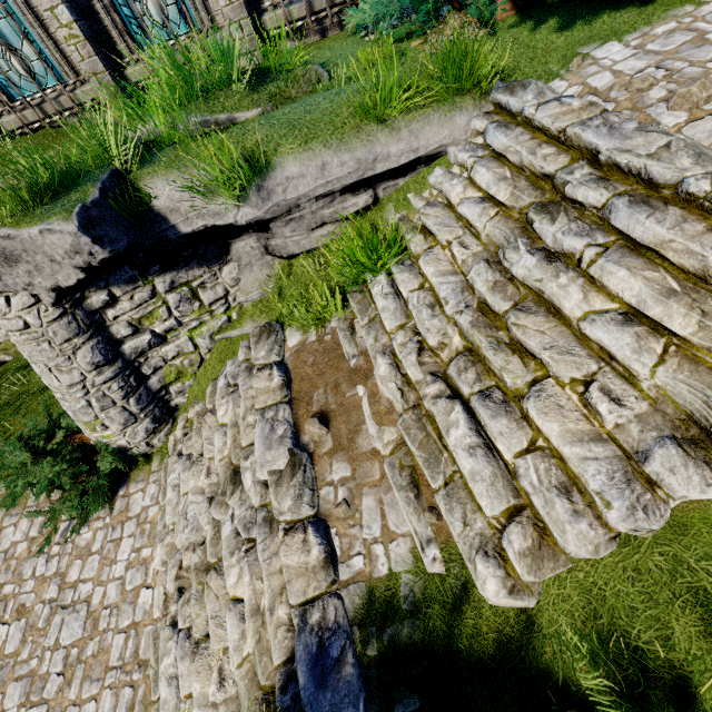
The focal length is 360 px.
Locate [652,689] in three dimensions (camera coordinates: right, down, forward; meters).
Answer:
(1.71, 1.92, 2.05)

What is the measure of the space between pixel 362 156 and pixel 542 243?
2496mm

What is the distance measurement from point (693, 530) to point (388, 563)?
7.20 feet

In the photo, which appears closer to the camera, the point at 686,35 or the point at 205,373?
the point at 686,35

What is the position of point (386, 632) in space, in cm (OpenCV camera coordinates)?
(25, 228, 294)

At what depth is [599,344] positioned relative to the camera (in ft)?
8.93

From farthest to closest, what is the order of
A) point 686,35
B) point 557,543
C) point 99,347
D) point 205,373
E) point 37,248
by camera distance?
point 205,373 → point 99,347 → point 37,248 → point 686,35 → point 557,543

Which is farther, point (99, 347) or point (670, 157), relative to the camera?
point (99, 347)

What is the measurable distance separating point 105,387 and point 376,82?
20.3ft

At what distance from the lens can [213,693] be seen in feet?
11.8

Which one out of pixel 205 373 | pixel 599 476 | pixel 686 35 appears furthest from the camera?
pixel 205 373

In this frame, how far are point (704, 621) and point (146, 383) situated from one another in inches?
292

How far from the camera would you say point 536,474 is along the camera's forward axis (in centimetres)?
269

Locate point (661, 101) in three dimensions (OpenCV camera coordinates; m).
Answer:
(2.72, -2.26, 3.17)

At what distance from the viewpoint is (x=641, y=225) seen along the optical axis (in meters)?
2.66

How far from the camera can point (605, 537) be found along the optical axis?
2.36m

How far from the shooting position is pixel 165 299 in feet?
19.5

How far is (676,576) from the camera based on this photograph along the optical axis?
2.14m

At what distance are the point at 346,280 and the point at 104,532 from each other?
240 inches

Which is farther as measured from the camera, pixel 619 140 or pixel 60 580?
pixel 60 580

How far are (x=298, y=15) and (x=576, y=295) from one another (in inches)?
314

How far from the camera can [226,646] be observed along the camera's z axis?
3861 mm

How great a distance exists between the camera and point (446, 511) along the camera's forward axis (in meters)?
3.04
